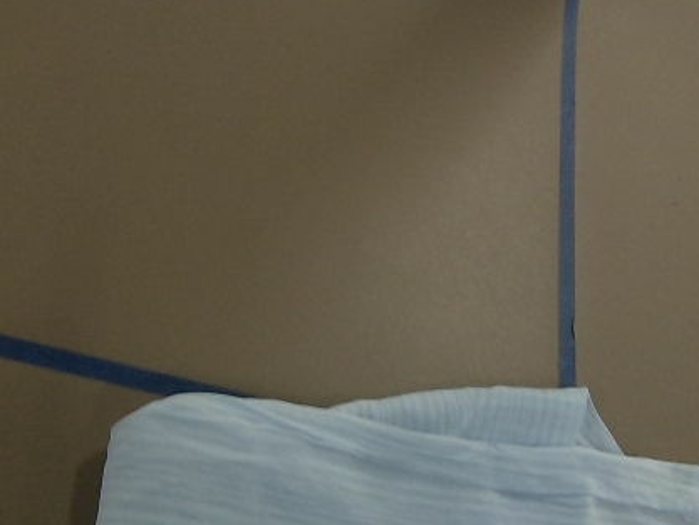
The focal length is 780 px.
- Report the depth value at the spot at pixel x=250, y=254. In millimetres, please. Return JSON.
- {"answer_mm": 386}
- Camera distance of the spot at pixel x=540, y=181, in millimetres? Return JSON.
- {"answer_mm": 462}
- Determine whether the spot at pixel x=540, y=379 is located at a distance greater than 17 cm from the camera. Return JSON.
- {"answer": true}
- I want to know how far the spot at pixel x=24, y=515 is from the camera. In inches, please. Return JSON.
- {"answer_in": 11.9}
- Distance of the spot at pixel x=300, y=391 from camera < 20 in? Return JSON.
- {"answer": true}
